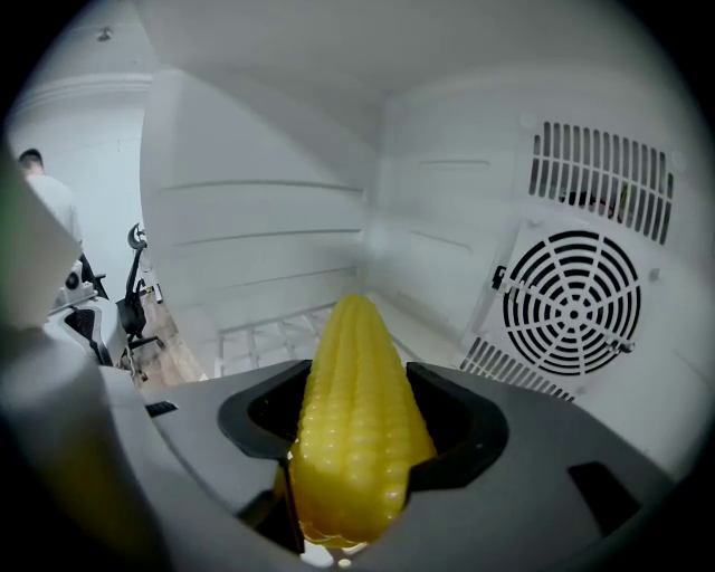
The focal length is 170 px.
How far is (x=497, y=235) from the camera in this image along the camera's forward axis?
7.7 centimetres

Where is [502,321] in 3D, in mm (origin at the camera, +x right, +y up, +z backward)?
(82, -23, -79)

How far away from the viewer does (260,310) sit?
0.450ft

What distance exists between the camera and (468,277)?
0.096 metres

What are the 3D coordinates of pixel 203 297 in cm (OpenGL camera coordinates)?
(-12.3, -1.3, -10.5)

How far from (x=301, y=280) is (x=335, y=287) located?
0.038 metres

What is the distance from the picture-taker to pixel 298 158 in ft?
0.358

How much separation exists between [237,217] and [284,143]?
0.065 m

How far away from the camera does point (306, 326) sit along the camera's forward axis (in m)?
0.145

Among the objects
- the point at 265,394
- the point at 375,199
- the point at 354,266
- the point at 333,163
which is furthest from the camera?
the point at 354,266

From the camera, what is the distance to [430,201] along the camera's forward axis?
10.8 cm

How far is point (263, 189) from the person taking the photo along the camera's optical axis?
0.105 metres

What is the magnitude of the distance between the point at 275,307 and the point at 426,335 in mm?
134

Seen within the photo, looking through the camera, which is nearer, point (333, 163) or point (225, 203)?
point (225, 203)

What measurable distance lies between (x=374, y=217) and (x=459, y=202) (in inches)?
3.21

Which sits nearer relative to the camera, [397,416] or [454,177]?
[397,416]

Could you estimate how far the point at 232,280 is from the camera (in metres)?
0.116
